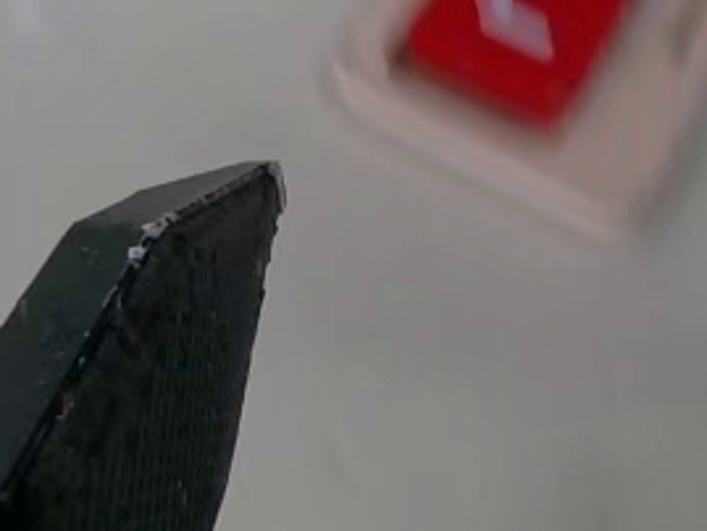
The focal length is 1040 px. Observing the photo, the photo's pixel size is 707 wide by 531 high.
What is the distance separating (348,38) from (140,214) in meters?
0.10

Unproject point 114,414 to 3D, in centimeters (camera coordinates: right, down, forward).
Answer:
(-1.5, 0.9, 7.1)

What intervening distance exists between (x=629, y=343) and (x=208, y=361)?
0.279ft

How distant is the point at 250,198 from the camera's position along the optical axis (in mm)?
97

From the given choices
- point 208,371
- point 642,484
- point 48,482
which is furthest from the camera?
point 642,484

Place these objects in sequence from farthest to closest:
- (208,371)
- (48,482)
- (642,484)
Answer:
(642,484) > (208,371) > (48,482)

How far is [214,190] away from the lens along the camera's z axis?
88mm

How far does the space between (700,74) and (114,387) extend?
0.12m

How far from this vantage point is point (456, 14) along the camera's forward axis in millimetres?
168

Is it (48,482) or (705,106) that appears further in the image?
(705,106)

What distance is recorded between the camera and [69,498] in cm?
6.7

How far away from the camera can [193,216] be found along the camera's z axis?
8.3 cm

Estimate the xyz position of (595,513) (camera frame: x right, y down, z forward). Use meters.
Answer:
(0.034, 0.035, 0.146)

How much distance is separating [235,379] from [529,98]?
8.8 centimetres

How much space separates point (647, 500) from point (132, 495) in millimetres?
92

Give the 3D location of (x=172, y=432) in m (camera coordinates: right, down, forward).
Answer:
(-0.012, 0.012, 0.079)

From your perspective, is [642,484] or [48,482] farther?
[642,484]

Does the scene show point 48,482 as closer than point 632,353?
Yes

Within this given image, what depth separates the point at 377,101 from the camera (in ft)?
0.55

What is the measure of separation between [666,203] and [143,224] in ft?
0.34

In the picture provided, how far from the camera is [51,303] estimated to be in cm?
7.2

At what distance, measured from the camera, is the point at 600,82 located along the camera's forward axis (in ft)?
0.54

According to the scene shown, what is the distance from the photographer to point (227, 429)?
92 mm
